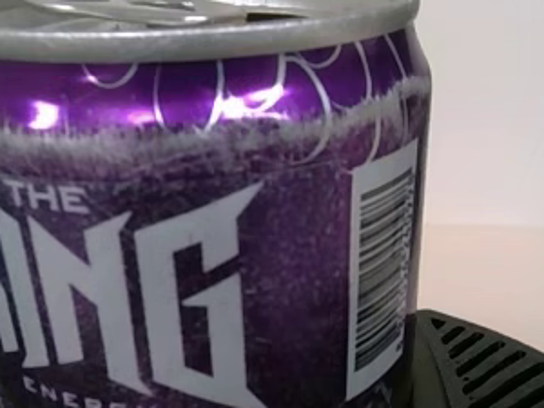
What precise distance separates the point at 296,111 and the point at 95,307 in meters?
0.028

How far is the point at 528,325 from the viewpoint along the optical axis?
0.346m

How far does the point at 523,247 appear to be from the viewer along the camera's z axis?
0.401 metres

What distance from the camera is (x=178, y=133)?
2.53 inches

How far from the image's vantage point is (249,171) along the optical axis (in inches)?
2.62

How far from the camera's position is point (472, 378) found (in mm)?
101

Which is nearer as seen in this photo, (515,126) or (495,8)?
(495,8)

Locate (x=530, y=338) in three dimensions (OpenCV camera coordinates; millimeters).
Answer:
(126, 65, 339)

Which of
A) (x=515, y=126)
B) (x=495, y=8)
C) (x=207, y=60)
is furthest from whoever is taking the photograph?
(x=515, y=126)

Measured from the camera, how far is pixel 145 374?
73mm

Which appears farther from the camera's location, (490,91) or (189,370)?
(490,91)

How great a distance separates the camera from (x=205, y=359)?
73 millimetres

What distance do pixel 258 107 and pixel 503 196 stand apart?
1.206 ft

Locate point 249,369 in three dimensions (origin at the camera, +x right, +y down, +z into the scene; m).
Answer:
(-0.002, 0.018, 0.075)

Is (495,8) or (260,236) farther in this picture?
(495,8)

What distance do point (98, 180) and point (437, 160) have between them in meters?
0.344

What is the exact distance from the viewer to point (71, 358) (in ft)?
0.245

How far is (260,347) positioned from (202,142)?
23mm

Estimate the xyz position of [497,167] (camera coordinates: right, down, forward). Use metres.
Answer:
(0.126, -0.020, 0.397)

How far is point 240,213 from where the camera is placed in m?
0.068

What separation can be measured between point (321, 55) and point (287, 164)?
11 mm

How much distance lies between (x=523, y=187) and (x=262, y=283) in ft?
1.196

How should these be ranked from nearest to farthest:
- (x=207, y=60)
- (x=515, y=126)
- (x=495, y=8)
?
(x=207, y=60) → (x=495, y=8) → (x=515, y=126)
